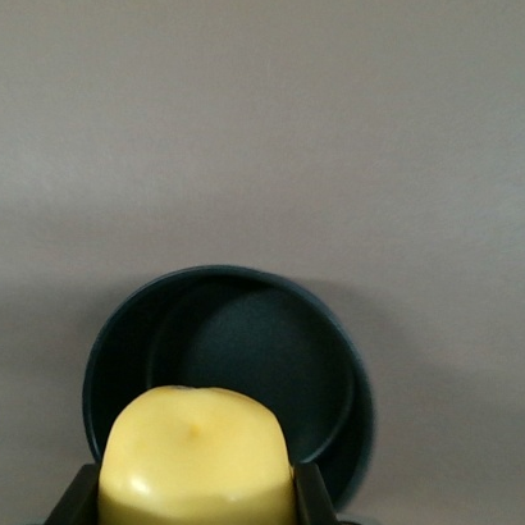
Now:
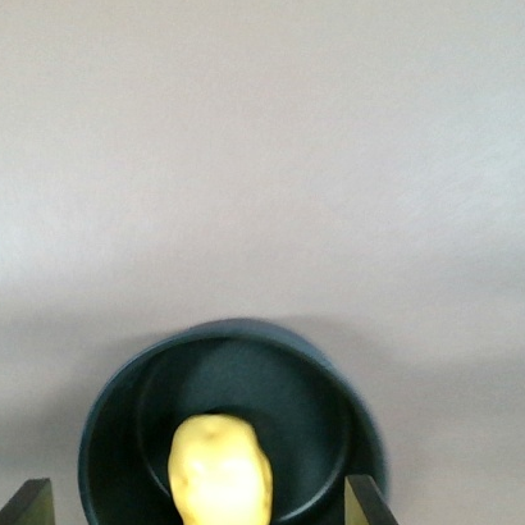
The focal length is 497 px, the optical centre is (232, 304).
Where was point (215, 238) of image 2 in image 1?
[254, 190]
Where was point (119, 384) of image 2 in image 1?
[136, 306]
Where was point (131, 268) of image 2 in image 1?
[170, 206]
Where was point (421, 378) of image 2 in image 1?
[433, 362]
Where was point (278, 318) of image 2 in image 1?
[301, 278]
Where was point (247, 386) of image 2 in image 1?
[260, 339]
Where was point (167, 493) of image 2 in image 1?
hidden
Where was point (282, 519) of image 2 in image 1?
hidden
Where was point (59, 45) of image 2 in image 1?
out of view
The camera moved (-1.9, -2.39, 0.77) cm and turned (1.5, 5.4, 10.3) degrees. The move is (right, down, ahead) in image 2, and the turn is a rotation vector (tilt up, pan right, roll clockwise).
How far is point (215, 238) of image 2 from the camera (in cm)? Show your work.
Same point in image 1: (254, 190)
Lens distortion: small
Without the rotation = (254, 190) rotated by (-1.5, -5.4, -10.3) degrees = (188, 205)
Shift in y = 205 - 238 = -33 px
Pixels from centre = 205 - 304 = -99 px
Depth = (focal length · move down - pixels from centre · move ahead) / shift = (497 · (-2.39) - (-99) · 0.77) / (-33) = (-1187.83 - (-76.23)) / (-33) = -1111.6 / (-33) = 33.7 cm
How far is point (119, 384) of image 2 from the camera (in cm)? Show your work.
Same point in image 1: (136, 306)
Lens distortion: small
Without the rotation = (136, 306) rotated by (-1.5, -5.4, -10.3) degrees = (90, 341)
Shift in y = 341 - 384 = -43 px
Pixels from centre = 341 - 304 = 37 px
Depth = (focal length · move down - pixels from centre · move ahead) / shift = (497 · (-2.39) - 37 · 0.77) / (-43) = (-1187.83 - 28.49) / (-43) = -1216.32 / (-43) = 28.3 cm
